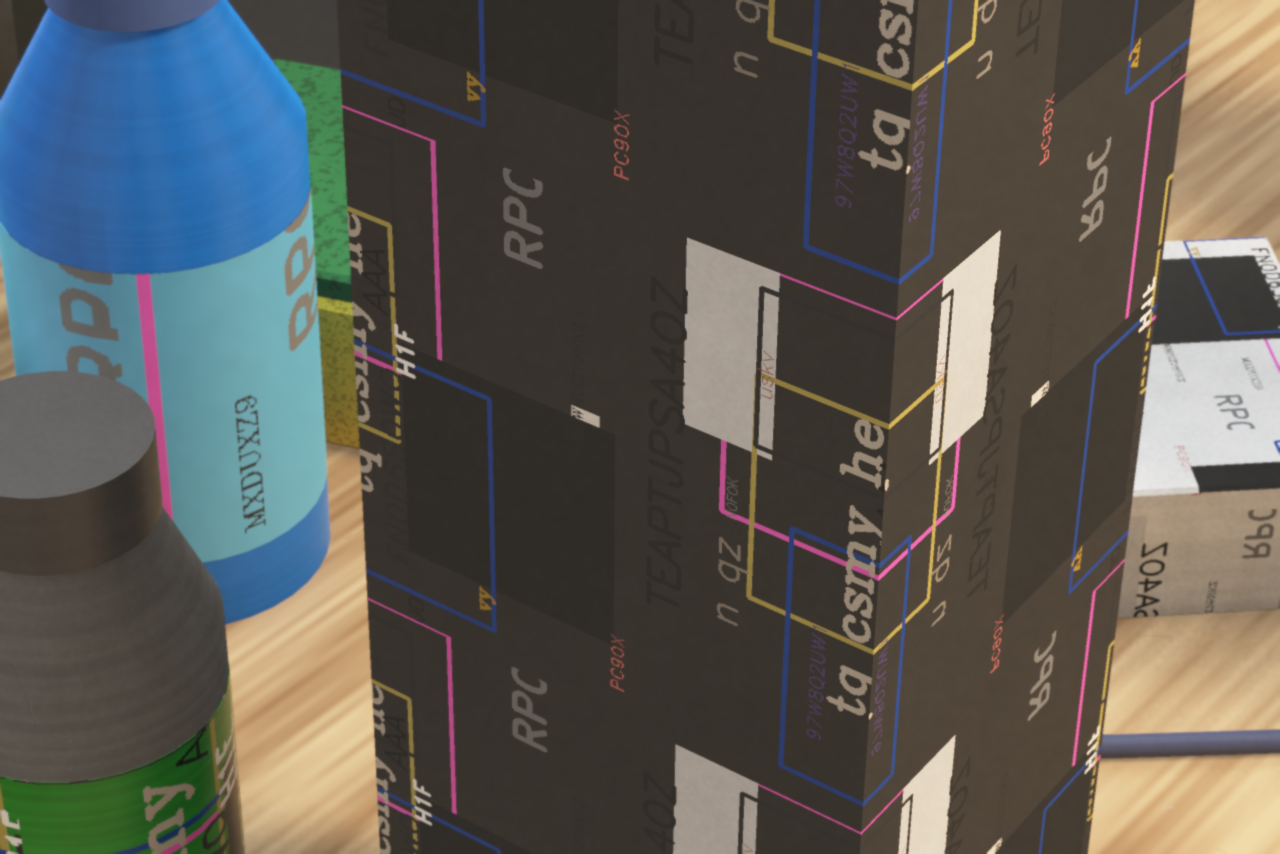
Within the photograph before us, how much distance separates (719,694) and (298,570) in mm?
206

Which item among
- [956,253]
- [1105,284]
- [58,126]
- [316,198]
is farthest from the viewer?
[316,198]

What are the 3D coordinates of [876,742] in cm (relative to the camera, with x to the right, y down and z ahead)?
(2.8, 3.7, 37.5)

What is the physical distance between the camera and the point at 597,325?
1.202 feet

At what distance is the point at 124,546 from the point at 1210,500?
0.21 metres

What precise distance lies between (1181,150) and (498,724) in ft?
1.13

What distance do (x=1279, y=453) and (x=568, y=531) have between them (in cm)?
22.0

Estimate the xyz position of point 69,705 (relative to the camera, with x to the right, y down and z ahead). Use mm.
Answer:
(-78, 38, 435)

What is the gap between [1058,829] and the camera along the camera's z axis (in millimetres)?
442

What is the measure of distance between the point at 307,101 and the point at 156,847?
0.23 m

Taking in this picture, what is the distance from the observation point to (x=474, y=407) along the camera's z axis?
38.6cm

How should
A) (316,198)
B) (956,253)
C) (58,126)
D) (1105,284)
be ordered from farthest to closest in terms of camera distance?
1. (316,198)
2. (58,126)
3. (1105,284)
4. (956,253)

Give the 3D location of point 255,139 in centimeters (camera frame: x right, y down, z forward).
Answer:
(-6.4, -4.8, 52.7)

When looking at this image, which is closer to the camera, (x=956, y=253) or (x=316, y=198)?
(x=956, y=253)

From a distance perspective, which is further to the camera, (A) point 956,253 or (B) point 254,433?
(B) point 254,433

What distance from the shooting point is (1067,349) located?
38.2 centimetres

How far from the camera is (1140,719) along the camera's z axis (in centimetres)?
55.3

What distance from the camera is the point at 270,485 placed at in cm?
56.1

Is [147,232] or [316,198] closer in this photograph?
[147,232]

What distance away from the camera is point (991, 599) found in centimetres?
39.0

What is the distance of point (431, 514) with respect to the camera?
1.315 feet

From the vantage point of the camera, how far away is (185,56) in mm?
518

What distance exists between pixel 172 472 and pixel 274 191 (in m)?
0.06
